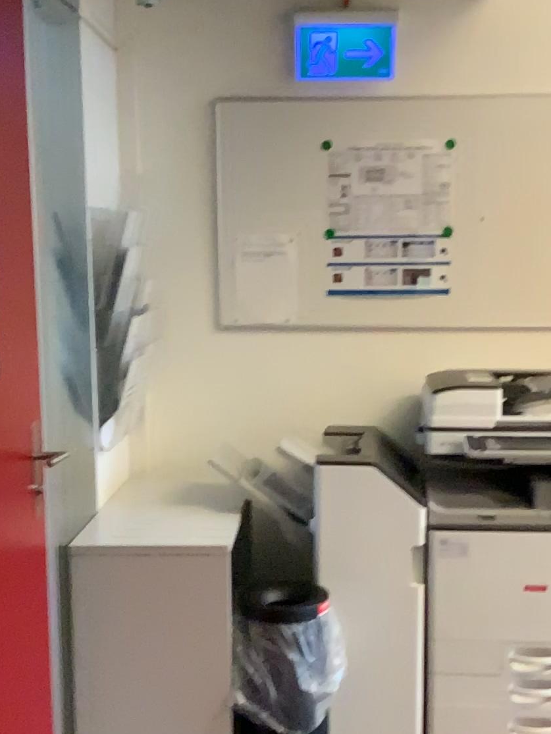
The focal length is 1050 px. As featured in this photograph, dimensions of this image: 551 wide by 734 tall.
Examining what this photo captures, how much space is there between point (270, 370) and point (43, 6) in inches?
54.2

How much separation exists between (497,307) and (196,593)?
4.73ft

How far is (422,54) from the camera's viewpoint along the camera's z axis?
3403 mm

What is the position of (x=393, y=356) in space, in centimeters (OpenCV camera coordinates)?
(40, -4, 351)

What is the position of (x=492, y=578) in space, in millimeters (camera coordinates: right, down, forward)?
(600, 586, 2871)

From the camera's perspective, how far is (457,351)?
3.50 metres

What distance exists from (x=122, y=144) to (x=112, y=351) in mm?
638

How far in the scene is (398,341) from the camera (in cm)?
350

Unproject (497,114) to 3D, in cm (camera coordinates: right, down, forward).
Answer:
(72, -81, 340)

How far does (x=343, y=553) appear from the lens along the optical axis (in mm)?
2921

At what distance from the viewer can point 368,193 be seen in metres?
3.44

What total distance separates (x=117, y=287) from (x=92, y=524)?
706 mm

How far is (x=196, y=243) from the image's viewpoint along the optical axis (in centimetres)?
351

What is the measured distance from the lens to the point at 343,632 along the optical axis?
2.93 meters

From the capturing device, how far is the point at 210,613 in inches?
108

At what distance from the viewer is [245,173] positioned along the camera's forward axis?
3464 millimetres
